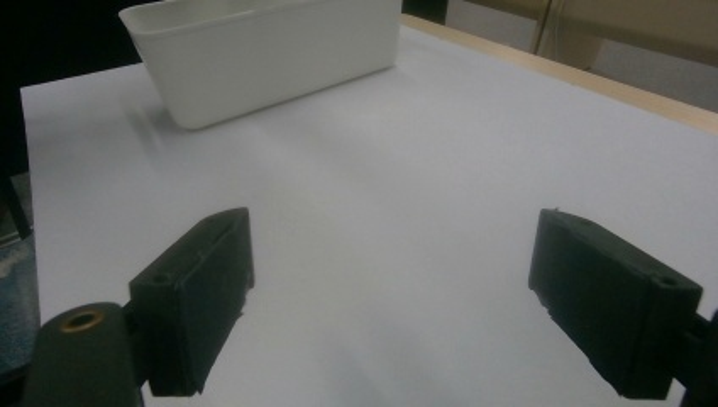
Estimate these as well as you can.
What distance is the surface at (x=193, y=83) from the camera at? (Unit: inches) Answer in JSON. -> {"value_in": 13}
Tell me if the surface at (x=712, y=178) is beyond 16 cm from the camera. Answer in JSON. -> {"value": true}
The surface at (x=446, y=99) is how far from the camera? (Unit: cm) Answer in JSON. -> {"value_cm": 39}
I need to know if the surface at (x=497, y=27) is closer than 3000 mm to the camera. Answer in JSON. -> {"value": true}
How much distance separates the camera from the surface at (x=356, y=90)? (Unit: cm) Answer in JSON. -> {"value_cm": 41}
